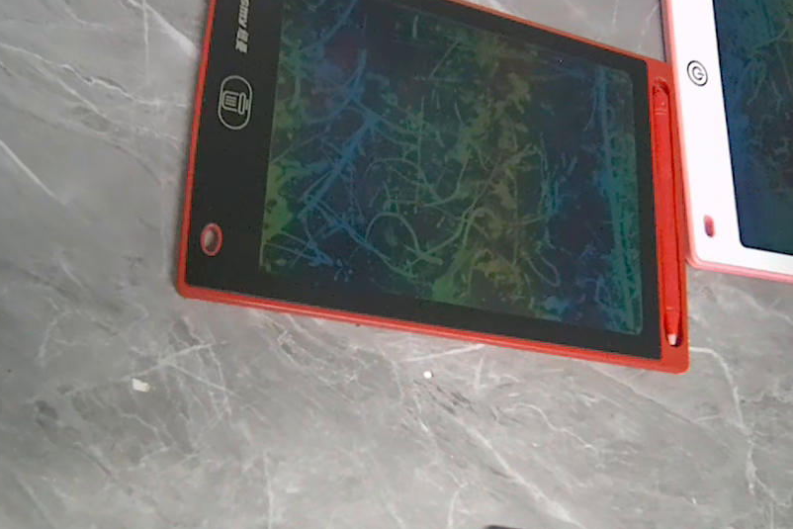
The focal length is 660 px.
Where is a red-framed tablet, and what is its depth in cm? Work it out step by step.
Location: (435, 167)
Edge pixels: (425, 332), (475, 6)
Span in pixels = √((475 - 425)² + (332 - 6)²) = 330 px
Physical span ≈ 14.3 cm
Distance = focal length · physical span / span in pixels = 660 · 14.3 / 330 = 28.6 cm
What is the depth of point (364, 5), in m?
0.281
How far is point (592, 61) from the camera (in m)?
0.313
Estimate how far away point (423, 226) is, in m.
0.268
